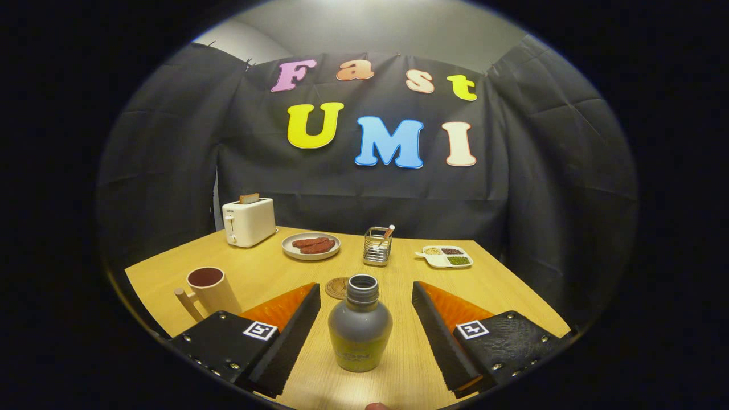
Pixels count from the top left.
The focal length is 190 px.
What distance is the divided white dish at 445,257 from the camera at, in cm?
51 cm

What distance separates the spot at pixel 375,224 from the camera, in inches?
34 in

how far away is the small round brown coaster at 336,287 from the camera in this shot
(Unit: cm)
38 cm

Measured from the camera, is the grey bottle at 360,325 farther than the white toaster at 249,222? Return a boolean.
false

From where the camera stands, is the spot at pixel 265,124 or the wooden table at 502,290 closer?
the wooden table at 502,290

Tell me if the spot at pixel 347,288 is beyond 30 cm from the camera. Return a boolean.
false

